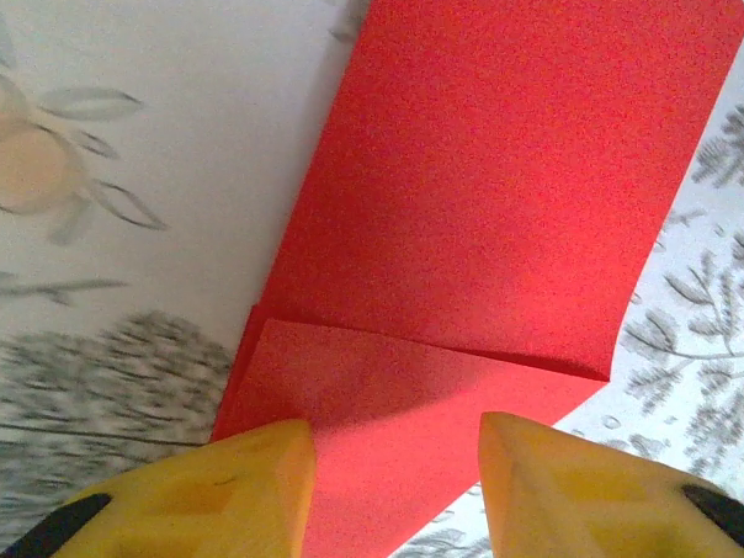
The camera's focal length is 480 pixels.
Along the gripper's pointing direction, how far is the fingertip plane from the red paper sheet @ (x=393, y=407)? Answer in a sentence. To be level with the red paper sheet @ (x=393, y=407), the gripper must still advance 0.007 m.
